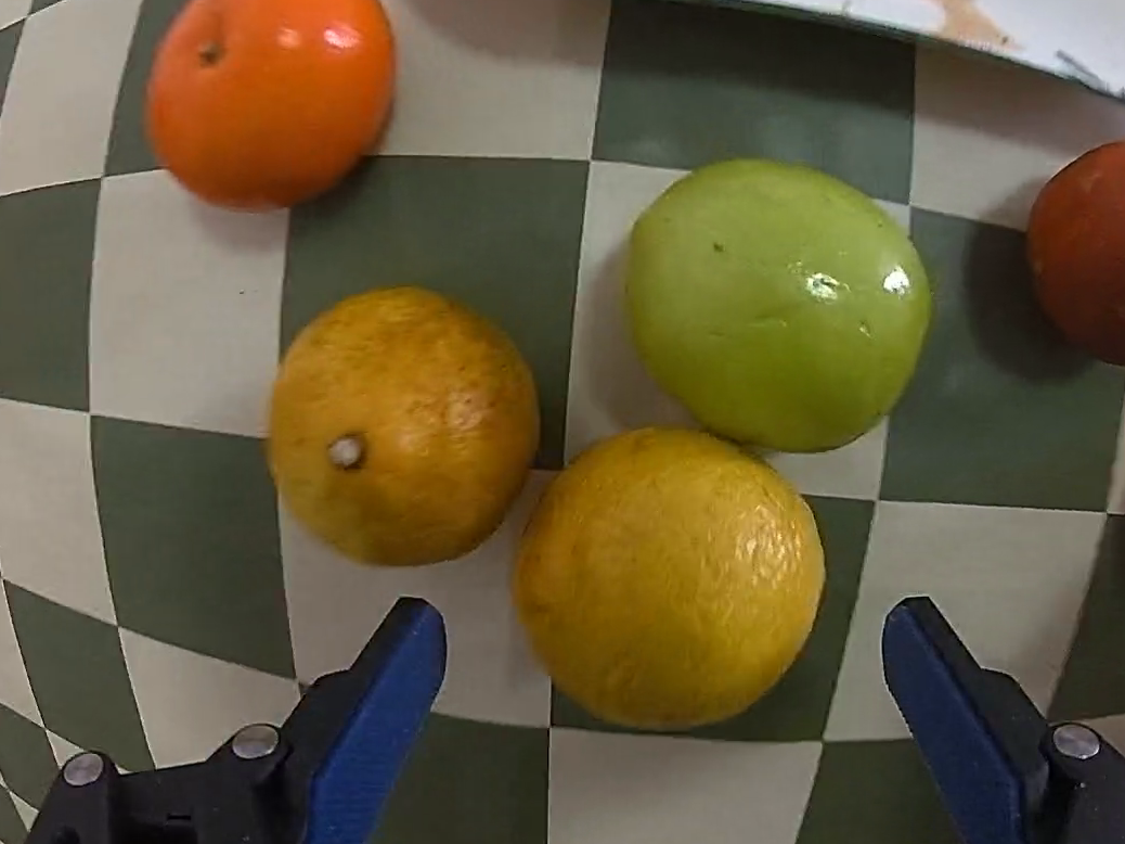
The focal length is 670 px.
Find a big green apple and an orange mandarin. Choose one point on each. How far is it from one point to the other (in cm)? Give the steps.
Big green apple: at (778, 306), depth ≈ 9.7 cm
Orange mandarin: at (270, 80), depth ≈ 9.3 cm
Difference in the image plane ≈ 9.8 cm
Depth difference = 9.7 - 9.3 = 0.4 cm
Distance = √(difference in the image plane² + depth difference²) = √(9.8² + 0.4²) = 9.8 cm
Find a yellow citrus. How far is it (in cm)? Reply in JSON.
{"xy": [670, 577], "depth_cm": 9.9}
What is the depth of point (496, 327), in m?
0.12
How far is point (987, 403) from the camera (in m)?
0.14
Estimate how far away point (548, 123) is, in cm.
12.8
